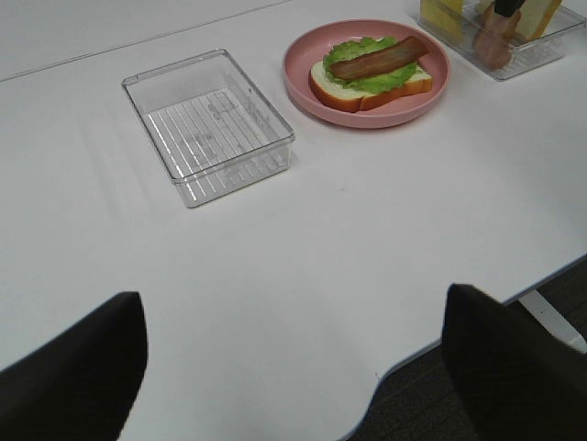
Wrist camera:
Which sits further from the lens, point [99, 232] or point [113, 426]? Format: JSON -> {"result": "point [99, 232]"}
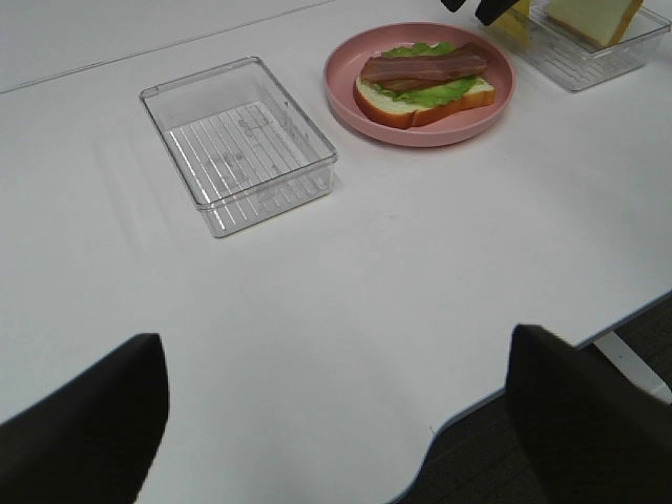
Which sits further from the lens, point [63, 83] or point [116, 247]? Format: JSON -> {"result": "point [63, 83]"}
